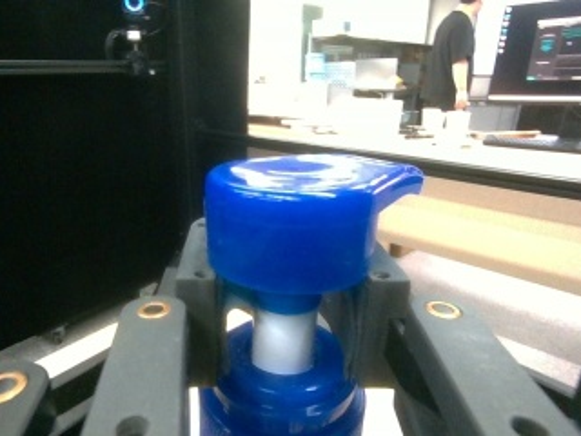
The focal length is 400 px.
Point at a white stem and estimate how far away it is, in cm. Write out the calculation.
Location: (285, 338)
Endpoints: (253, 343), (313, 343)
Apparent size = 313 − 253 = 60 px
Physical size ≈ 1.2 cm
Distance = focal length × physical size ÷ apparent size = 400 × 1.2 ÷ 60 = 8.0 cm
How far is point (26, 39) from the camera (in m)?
1.105
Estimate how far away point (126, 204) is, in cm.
146.5
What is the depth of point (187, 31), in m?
1.334
